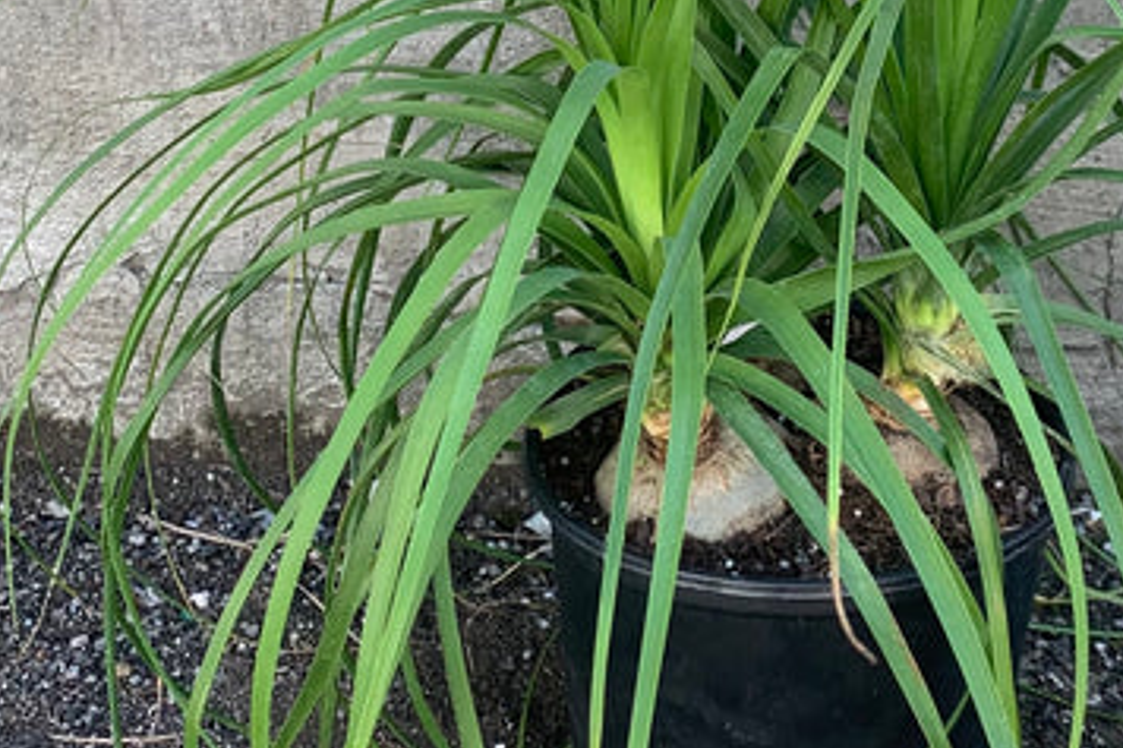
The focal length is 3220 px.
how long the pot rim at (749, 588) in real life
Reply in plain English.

Probably 0.27 m.

